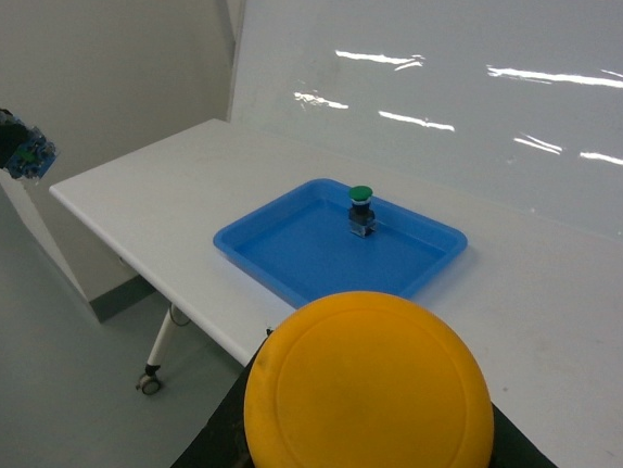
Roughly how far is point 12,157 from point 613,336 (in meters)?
0.63

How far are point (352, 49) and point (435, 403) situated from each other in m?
0.94

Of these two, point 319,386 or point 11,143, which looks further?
point 11,143

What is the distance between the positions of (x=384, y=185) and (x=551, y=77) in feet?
1.03

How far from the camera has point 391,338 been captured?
0.07 m

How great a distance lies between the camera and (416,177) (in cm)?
84.3

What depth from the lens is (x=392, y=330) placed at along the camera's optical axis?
0.07 metres

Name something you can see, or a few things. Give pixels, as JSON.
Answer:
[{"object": "grey floor", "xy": [51, 417]}]

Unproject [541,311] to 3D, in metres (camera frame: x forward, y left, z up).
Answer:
(0.535, -0.284, -0.096)

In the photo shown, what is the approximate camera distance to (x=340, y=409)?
0.06 m

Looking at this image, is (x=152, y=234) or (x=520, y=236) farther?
(x=152, y=234)

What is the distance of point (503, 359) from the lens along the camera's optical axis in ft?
1.59

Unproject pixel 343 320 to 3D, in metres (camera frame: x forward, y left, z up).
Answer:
(0.072, -0.005, -0.015)

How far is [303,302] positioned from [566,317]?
321 millimetres

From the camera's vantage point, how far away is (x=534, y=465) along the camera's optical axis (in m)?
0.06

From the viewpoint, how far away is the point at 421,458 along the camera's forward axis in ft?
0.20

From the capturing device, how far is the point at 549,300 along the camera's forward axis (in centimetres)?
54.7

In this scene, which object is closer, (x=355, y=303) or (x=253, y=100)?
(x=355, y=303)
